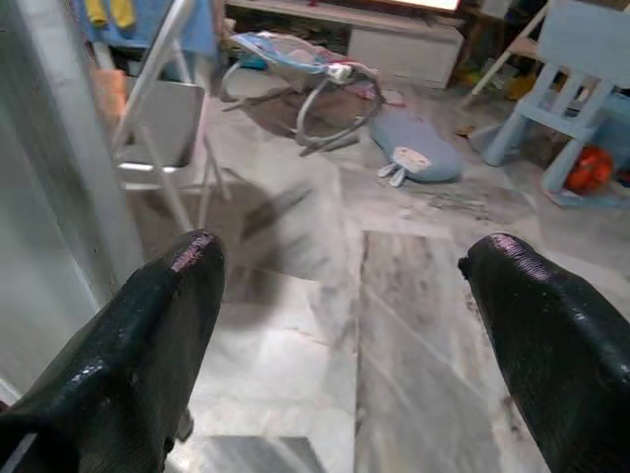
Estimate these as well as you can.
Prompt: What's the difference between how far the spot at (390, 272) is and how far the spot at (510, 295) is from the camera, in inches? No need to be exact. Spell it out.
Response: forty-two inches

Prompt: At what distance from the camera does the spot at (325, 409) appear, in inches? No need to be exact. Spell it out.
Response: thirty-three inches

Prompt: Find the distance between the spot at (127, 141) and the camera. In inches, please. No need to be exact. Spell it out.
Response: twenty-seven inches

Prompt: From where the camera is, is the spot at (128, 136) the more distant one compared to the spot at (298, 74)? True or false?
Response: false

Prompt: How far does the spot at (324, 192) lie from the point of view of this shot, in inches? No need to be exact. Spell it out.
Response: fifty-five inches

